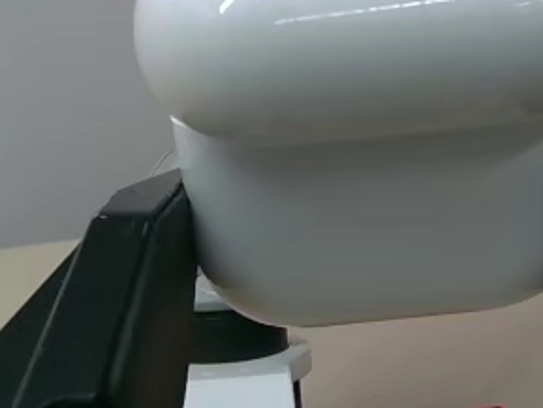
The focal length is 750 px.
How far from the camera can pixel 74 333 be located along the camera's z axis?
0.066 m

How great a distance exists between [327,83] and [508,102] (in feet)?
0.060

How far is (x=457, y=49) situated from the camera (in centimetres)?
6.9

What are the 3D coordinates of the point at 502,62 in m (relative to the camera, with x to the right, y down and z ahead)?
(0.022, -0.014, 0.070)

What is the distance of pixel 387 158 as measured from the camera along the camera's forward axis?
3.25 inches

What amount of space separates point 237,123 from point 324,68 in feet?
0.035

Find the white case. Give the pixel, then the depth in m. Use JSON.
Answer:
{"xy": [376, 104], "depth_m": 0.073}

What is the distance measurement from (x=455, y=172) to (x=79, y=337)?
0.044 meters

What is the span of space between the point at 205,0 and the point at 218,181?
0.022m

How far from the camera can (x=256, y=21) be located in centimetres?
7.0

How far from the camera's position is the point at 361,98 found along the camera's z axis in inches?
2.86

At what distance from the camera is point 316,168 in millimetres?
83

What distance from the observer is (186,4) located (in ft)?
0.233

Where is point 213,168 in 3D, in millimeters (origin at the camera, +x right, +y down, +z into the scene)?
(-6, -4, 84)

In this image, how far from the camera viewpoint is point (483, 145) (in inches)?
3.17
